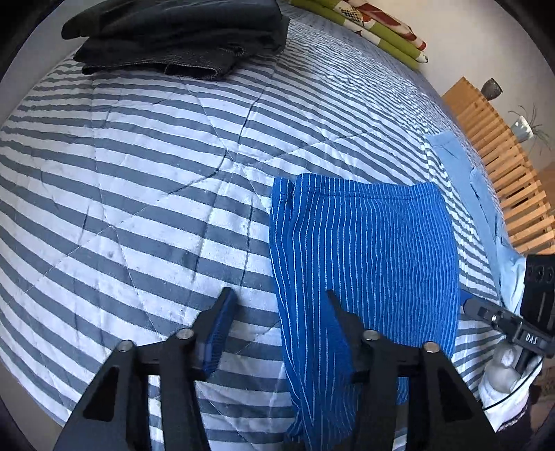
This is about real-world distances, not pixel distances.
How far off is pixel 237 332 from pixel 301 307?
1.61 inches

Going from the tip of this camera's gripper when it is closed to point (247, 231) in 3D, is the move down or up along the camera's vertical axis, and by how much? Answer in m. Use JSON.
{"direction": "up", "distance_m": 0.037}

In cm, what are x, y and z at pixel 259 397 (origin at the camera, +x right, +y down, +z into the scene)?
(-1.2, 9.7, 10.0)

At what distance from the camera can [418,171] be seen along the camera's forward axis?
0.24 m

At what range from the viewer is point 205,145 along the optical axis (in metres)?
0.15

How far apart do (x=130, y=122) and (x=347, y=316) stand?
211mm

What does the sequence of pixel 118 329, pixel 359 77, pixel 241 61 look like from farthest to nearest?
pixel 359 77 → pixel 241 61 → pixel 118 329

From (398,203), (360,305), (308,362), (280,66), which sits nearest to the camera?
(308,362)

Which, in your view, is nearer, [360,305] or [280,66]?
[360,305]

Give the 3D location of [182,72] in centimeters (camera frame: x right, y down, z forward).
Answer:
(-10.7, -18.0, 16.5)

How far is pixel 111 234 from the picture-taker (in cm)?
10.3

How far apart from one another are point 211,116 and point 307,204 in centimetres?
11.4

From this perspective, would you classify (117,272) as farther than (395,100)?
No

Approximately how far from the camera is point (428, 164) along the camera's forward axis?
0.27m

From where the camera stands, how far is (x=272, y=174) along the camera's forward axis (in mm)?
157

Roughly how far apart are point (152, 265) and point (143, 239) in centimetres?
1.8

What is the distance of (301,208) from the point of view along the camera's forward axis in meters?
0.15

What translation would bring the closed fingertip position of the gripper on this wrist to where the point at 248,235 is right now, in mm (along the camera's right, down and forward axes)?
(-19, -35, 4)

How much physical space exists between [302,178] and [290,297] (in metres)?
0.09

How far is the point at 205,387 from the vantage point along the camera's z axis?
0.09 m

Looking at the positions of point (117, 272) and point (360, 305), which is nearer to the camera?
point (117, 272)

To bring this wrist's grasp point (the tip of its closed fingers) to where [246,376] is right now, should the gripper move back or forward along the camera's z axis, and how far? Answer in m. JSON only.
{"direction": "back", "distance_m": 0.027}

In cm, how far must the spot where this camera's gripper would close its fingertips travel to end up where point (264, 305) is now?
1.3

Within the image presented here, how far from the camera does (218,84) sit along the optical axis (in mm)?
175

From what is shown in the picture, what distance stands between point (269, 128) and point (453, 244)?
228 mm

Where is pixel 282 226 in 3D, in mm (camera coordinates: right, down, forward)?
(2, -6, 139)

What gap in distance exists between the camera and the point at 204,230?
0.412 feet
